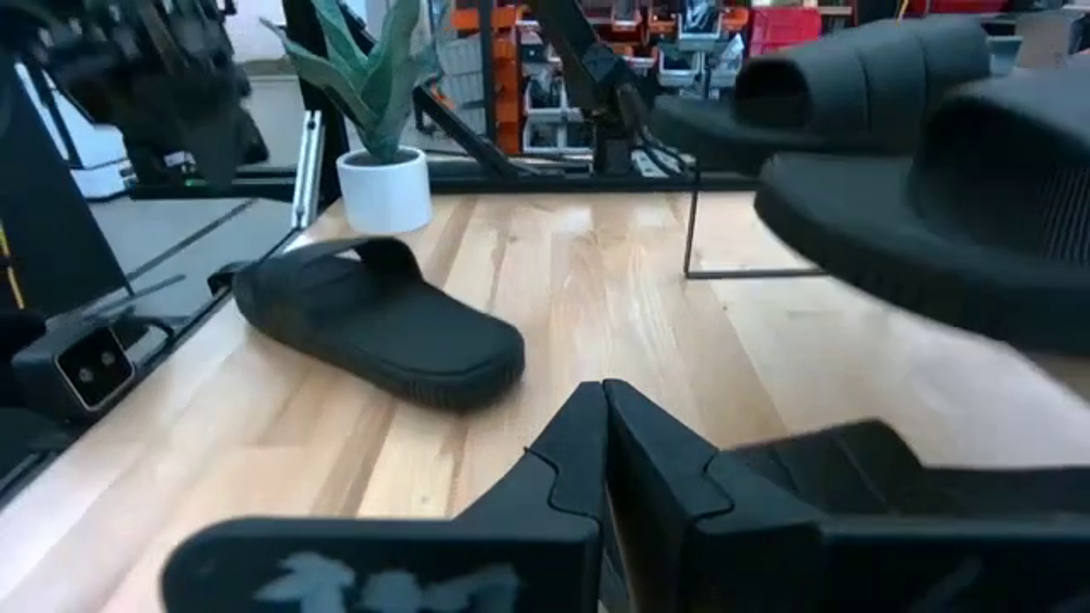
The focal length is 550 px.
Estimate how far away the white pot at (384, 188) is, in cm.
57.5
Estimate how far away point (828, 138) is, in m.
0.228
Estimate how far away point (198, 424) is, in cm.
33.5
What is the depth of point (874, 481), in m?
0.211
